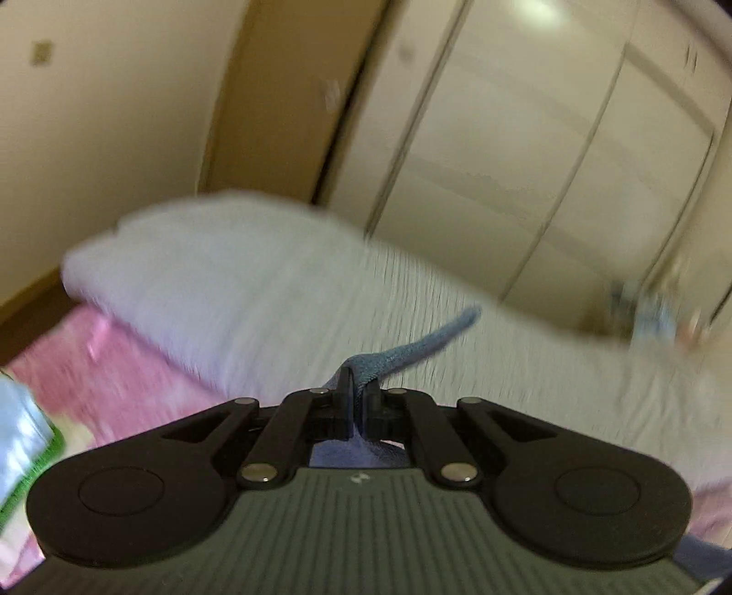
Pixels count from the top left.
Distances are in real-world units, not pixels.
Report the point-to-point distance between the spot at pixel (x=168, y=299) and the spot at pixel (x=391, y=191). 130 cm.
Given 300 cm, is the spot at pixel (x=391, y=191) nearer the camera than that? Yes.
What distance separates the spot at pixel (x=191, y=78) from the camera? 129 cm.
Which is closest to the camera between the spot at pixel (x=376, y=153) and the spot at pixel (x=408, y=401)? The spot at pixel (x=408, y=401).
